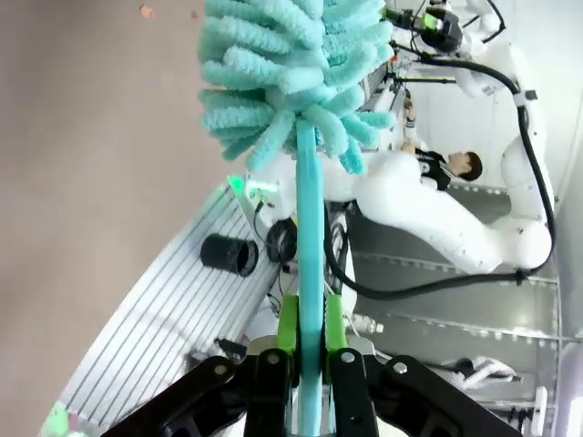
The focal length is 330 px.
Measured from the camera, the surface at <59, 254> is 282 millimetres away.
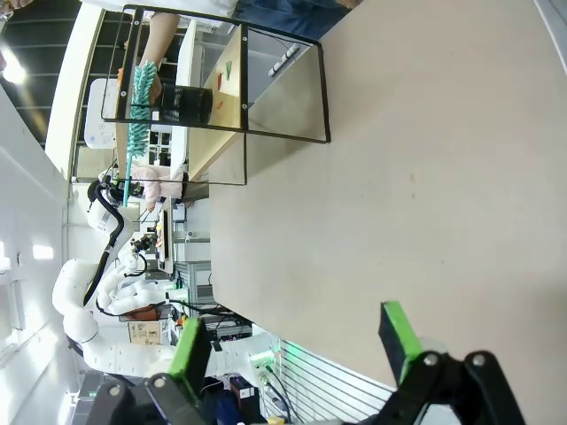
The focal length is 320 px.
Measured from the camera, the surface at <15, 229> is 2637 millimetres away.
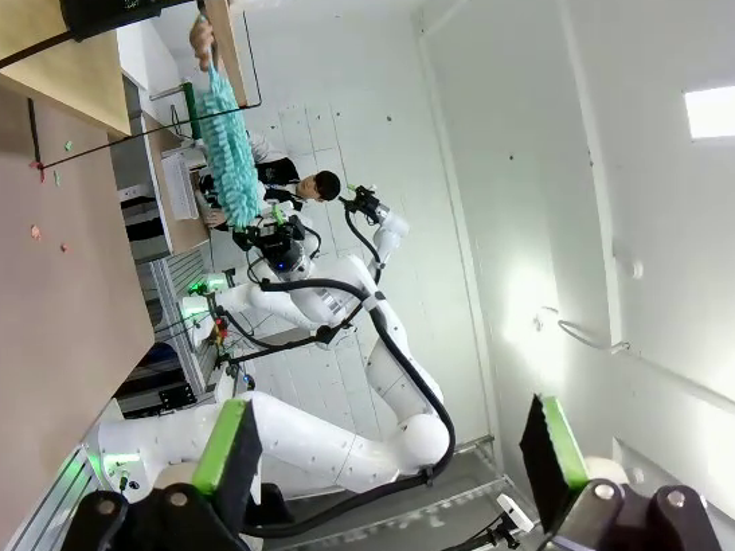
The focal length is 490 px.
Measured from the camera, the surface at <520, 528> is 599 millimetres away.
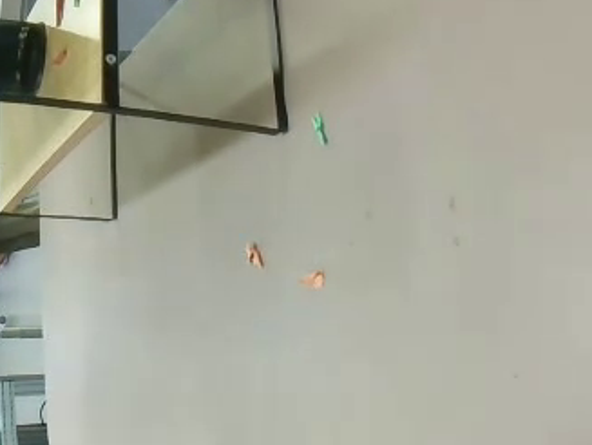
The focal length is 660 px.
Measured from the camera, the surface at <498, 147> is 368 millimetres away.
